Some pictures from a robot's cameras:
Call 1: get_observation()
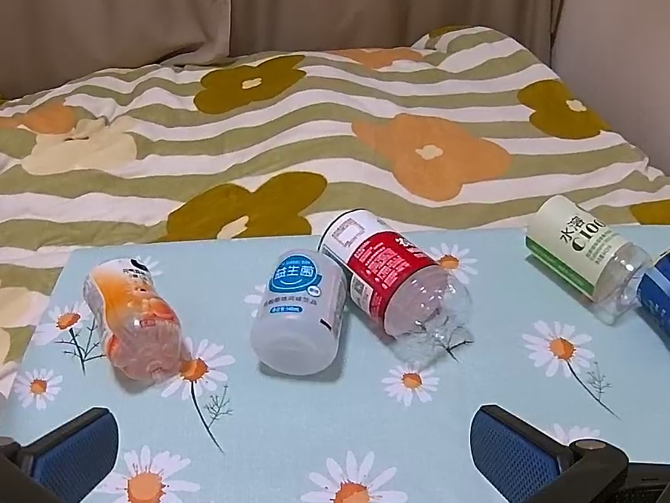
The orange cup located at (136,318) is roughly 5.3 centimetres across.
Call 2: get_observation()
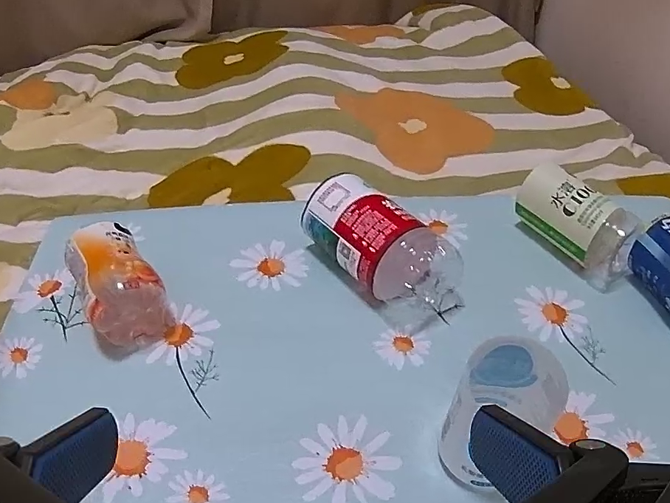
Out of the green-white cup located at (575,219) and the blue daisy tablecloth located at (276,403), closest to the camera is the blue daisy tablecloth.
